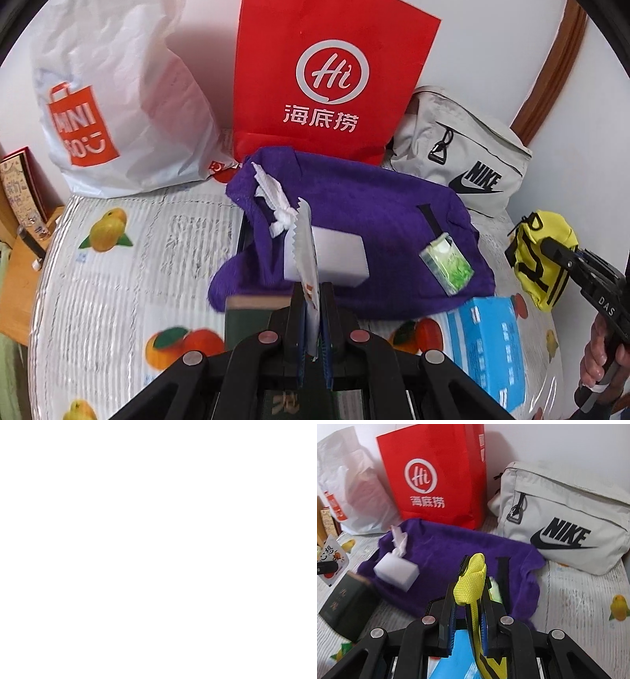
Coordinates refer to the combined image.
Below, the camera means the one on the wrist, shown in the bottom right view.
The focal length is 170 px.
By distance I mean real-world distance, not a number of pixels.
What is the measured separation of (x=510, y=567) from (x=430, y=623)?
275 mm

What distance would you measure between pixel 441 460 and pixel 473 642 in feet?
1.018

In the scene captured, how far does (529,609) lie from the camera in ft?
0.791

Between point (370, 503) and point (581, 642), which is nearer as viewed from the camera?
point (581, 642)

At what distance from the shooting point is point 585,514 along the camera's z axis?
0.262 m

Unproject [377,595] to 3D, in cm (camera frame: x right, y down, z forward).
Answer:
(-18.5, 8.6, 28.0)

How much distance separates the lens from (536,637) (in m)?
0.069

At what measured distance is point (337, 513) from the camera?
35.9cm

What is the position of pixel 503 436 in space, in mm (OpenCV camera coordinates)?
(78, -282, 338)

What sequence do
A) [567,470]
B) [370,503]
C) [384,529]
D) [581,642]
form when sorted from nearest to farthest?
[581,642] < [567,470] < [370,503] < [384,529]

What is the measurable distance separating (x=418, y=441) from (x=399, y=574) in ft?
0.873

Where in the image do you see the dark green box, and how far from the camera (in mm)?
(347, 605), 216 mm

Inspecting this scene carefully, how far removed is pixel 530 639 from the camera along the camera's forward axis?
0.063 meters

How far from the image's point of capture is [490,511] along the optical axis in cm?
46.6

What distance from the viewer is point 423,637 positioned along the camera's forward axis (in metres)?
0.065

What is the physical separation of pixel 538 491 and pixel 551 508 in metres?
0.042

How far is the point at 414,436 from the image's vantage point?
0.262 meters
